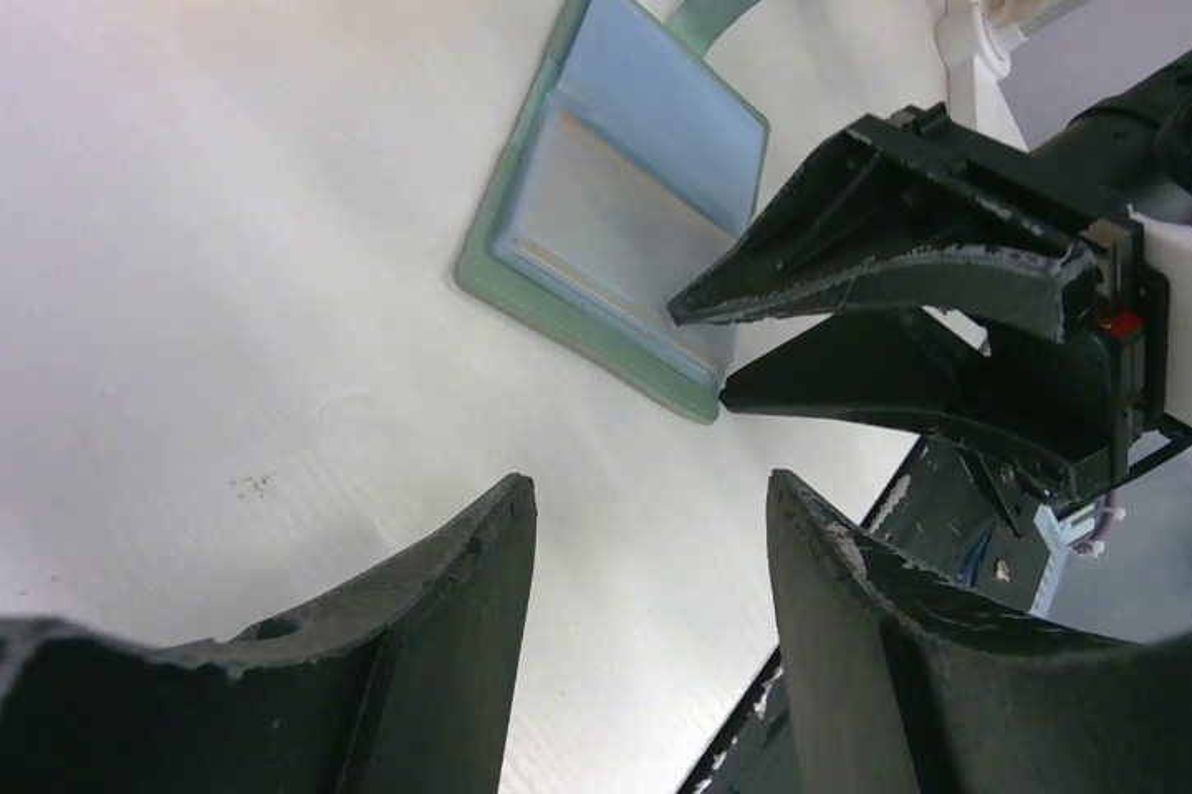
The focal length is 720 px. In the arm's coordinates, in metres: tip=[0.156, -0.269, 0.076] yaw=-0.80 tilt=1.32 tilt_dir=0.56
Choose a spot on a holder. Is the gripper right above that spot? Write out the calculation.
Holder: at (624, 207)
Where the gripper would land: (499, 535)
Gap right in the picture ≈ 0.032 m
Gap up in the picture ≈ 0.114 m
Picture right, in the arm's axes = (cos(yaw), sin(yaw)) = (cos(-0.80), sin(-0.80)) = (0.697, -0.717)
Picture up, in the arm's axes = (-sin(yaw), cos(yaw)) = (0.717, 0.697)
Move = gap right · picture right + gap up · picture up = 0.032 · (0.697, -0.717) + 0.114 · (0.717, 0.697) = (0.104, 0.057) m
Target = tip + move = (0.156, -0.269) + (0.104, 0.057) = (0.260, -0.212) m
Length of the move = √(0.104² + 0.057²) = 0.119 m
Lined up (within 0.02 m)? 0.119 ≥ 0.02, so no
